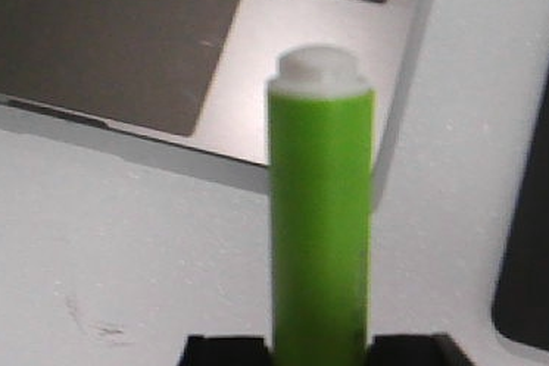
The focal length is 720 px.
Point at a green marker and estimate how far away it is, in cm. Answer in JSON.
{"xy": [320, 303], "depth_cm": 10.0}
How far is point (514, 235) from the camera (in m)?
0.307
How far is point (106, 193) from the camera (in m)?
0.338
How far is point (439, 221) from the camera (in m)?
0.316
